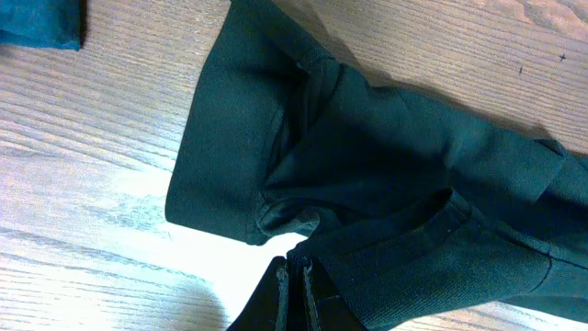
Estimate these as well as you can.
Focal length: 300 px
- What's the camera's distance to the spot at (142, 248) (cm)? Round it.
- about 23 cm
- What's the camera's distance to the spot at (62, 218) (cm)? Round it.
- about 22 cm
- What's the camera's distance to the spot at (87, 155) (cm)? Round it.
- about 22 cm
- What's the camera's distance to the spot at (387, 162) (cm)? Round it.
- about 24 cm
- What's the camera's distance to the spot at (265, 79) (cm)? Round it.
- about 22 cm
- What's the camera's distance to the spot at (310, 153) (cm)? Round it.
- about 22 cm
